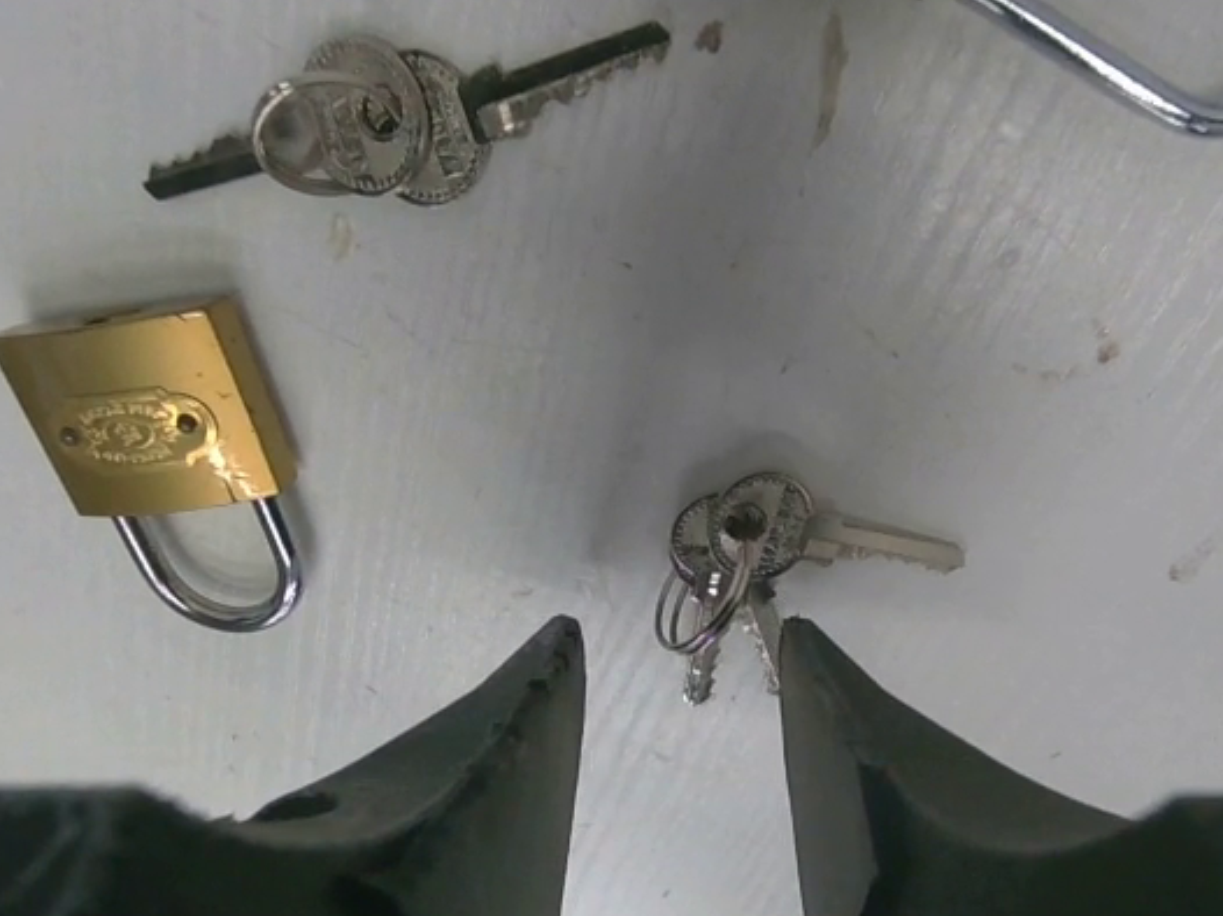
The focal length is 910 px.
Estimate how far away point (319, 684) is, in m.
0.176
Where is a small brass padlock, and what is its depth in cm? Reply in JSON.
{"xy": [147, 405], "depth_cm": 13.5}
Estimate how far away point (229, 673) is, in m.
0.176
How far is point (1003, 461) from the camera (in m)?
0.144
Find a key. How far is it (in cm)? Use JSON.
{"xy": [773, 501], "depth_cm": 14.9}
